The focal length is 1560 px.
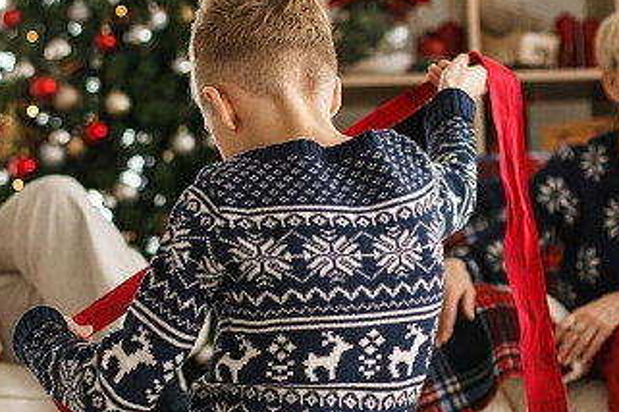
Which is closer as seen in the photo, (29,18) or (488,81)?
(488,81)

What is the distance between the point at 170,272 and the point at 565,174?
149cm

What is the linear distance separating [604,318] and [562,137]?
197 cm

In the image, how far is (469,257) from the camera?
9.55ft

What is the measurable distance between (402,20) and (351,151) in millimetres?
2986

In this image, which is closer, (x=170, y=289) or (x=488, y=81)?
(x=170, y=289)

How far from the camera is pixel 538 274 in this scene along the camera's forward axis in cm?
222

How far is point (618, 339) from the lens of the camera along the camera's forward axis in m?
2.71

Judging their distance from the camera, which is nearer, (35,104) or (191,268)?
(191,268)

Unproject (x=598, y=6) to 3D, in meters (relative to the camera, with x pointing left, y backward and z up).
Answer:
(-0.90, -4.88, 0.62)

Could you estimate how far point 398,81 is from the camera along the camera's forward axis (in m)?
4.54

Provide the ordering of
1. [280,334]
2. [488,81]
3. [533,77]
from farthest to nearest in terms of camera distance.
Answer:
[533,77]
[488,81]
[280,334]

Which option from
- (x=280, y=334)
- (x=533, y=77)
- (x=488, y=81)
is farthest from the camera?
(x=533, y=77)

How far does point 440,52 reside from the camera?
469 centimetres

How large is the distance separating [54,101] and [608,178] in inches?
82.9

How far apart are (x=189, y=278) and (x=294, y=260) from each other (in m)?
0.12

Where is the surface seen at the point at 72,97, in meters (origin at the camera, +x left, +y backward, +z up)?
(0.70, -4.59, 0.32)

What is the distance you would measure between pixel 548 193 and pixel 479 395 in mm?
490

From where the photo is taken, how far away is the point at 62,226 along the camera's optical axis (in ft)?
8.91

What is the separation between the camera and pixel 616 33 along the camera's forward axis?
9.91 ft

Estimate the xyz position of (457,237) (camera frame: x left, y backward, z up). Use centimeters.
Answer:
(-29, -303, -6)

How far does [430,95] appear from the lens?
2.10 meters

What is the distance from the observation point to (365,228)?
1.69 m
